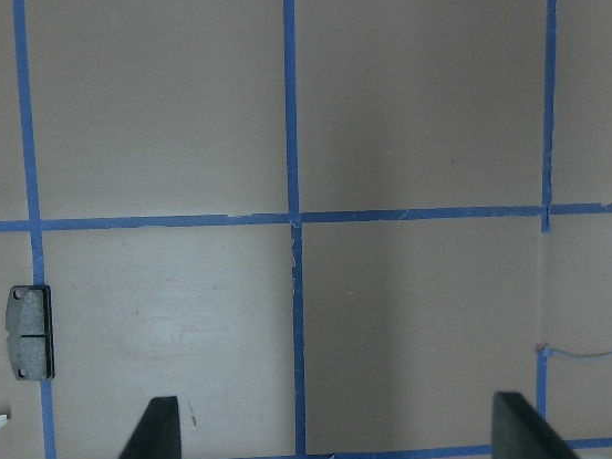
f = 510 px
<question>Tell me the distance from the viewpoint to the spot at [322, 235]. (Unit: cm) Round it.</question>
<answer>49 cm</answer>
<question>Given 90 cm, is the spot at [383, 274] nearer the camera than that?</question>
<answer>yep</answer>
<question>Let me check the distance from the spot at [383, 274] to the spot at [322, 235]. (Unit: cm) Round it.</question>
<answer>7 cm</answer>
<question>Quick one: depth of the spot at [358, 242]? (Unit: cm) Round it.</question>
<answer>49 cm</answer>
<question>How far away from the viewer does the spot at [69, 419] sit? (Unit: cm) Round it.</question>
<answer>49 cm</answer>
